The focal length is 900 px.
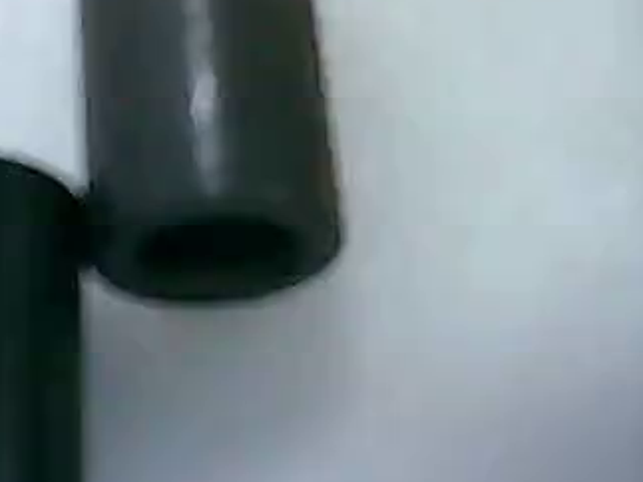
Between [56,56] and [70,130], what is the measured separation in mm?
15

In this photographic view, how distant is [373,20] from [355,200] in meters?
0.038

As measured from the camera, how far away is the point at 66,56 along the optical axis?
0.558ft

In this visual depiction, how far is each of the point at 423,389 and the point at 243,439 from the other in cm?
4.4

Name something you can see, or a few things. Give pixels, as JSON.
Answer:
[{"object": "sleeve", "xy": [200, 44]}]

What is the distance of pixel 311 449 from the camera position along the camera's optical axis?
219mm

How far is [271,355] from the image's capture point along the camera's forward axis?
0.205 meters

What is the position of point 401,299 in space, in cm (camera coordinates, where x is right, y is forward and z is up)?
(1.7, 19.7, -1.3)

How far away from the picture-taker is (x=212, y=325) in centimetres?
20.1

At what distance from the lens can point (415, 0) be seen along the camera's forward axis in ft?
0.538

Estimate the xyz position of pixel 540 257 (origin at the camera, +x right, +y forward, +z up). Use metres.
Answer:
(0.047, 0.192, -0.004)

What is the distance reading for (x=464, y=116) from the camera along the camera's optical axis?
0.176 meters

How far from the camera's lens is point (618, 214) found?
0.187 metres

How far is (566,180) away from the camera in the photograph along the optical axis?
18.3 centimetres

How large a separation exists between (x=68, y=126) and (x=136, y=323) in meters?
0.048
